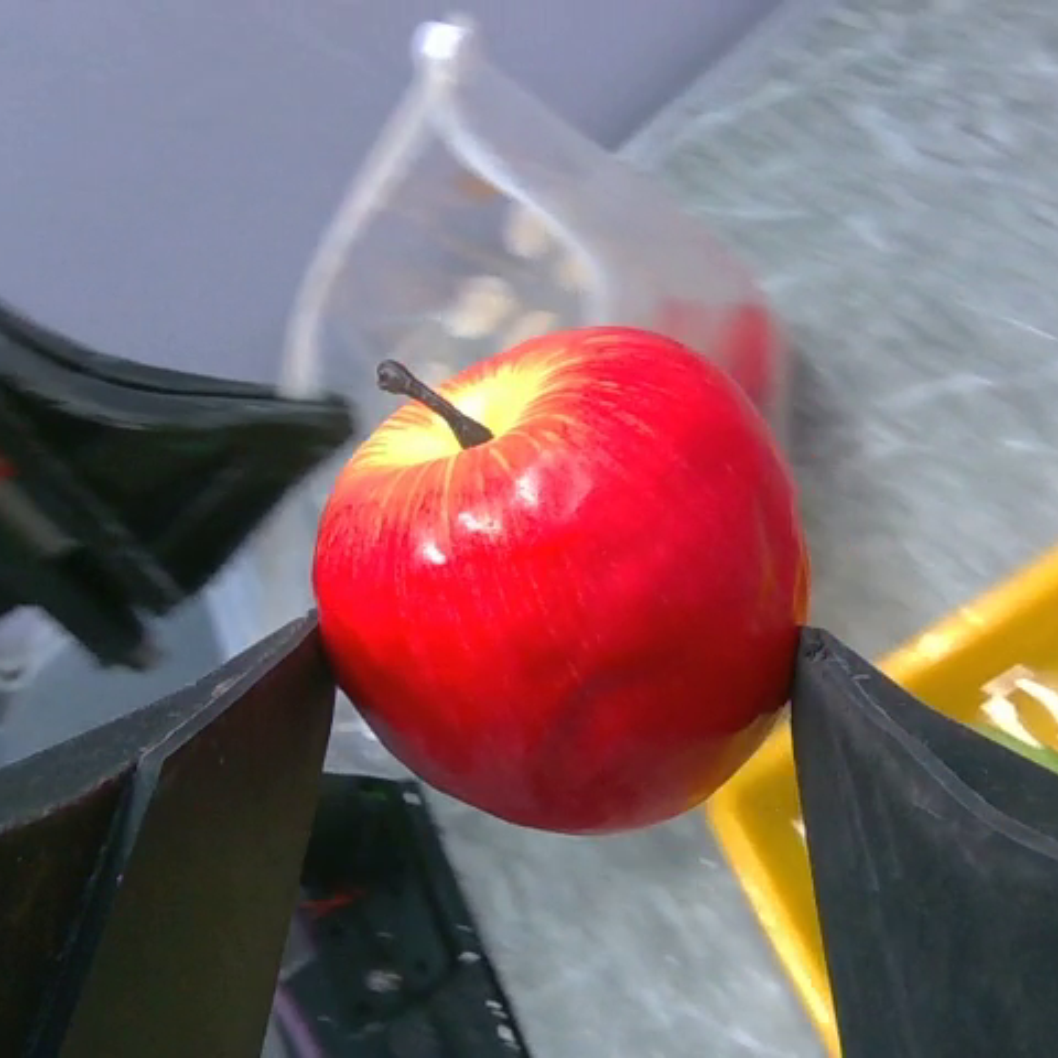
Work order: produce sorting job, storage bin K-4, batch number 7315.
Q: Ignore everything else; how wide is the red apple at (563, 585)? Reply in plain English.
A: The breadth of the red apple at (563, 585) is about 7.0 cm.
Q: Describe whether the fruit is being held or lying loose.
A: It is held between the two dark gripper fingers.
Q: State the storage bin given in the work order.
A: K-4
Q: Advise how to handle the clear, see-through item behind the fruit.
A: Gently, without squeezing hard
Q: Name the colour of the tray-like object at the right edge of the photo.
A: Yellow
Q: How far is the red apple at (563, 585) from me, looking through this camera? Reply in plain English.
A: The range from the camera to the red apple at (563, 585) is 12.3 cm.
